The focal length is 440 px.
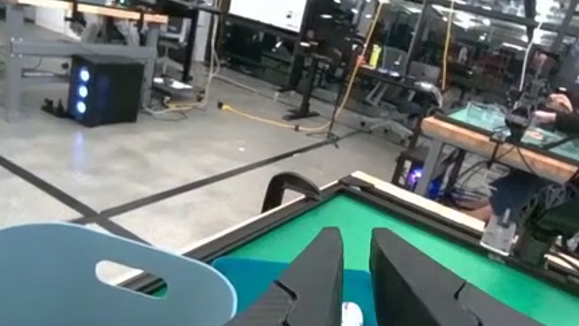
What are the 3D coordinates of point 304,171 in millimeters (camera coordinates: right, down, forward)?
(118, 66, 3210)

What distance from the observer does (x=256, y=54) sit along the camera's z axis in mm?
5384

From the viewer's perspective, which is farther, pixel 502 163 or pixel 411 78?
pixel 411 78

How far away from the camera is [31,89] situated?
337.6cm

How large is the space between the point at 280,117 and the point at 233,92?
2.757ft

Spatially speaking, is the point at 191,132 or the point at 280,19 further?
the point at 280,19

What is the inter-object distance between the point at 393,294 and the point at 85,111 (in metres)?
3.236

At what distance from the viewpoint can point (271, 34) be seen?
16.661 feet

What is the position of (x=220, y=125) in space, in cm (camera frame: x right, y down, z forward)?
(-58.1, -31.2, 374.8)

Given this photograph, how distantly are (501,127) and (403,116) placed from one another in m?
2.538

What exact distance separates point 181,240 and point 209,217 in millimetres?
280

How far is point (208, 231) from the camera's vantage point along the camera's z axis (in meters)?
2.142

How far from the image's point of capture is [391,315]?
82mm

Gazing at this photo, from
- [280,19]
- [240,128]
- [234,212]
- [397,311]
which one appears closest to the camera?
[397,311]

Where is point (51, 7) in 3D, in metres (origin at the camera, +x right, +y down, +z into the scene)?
(-1.407, -0.923, 2.677)

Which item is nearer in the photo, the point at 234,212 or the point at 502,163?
the point at 502,163

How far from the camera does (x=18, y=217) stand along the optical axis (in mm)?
1912

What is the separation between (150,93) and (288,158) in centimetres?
131.1

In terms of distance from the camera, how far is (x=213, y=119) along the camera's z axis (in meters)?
3.902

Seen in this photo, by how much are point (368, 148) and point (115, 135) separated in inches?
89.74

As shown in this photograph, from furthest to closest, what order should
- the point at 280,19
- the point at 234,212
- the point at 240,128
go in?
1. the point at 280,19
2. the point at 240,128
3. the point at 234,212

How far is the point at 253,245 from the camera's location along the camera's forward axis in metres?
0.612

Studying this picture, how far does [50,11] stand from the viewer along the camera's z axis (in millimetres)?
2993
